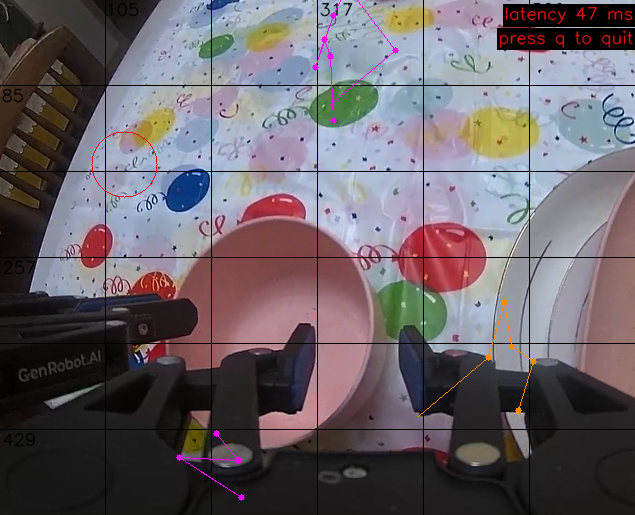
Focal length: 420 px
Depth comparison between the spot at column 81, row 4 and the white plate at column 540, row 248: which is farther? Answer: spot at column 81, row 4
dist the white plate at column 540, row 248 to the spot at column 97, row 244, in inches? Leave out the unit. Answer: 13.5
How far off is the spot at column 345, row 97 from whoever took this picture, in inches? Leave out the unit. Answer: 11.5
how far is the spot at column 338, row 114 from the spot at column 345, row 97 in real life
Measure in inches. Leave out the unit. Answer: 0.7
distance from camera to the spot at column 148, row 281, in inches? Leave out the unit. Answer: 11.8
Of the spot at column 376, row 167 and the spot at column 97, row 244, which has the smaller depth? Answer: spot at column 376, row 167
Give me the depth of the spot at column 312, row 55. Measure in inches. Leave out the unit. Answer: 12.7
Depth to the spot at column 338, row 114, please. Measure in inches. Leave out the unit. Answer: 11.3
